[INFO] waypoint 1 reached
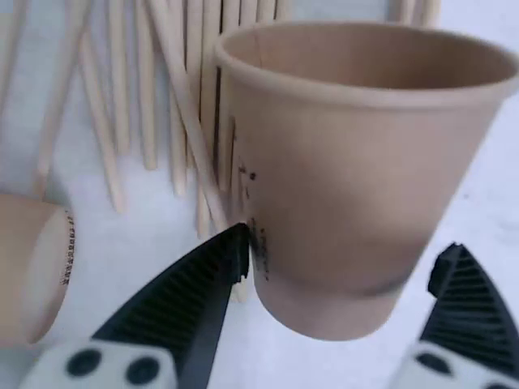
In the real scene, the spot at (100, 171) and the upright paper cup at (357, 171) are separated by 124 mm, point to point.
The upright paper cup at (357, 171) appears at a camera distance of 78 mm.
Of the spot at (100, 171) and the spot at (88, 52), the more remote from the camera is the spot at (100, 171).
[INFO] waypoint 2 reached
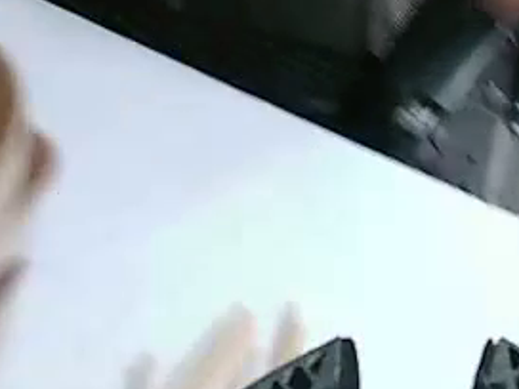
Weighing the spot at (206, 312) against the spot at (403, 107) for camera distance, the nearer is the spot at (206, 312).
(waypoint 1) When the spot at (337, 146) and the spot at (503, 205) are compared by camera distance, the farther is the spot at (503, 205).
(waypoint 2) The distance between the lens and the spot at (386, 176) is 516 mm.
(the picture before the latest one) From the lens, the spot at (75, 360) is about 73 mm away.
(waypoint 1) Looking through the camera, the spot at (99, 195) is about 168 mm away.
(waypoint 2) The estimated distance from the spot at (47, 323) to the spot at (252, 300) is 95 mm.
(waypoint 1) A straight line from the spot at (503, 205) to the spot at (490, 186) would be 12 mm long.
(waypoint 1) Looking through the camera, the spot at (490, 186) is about 163 mm away.
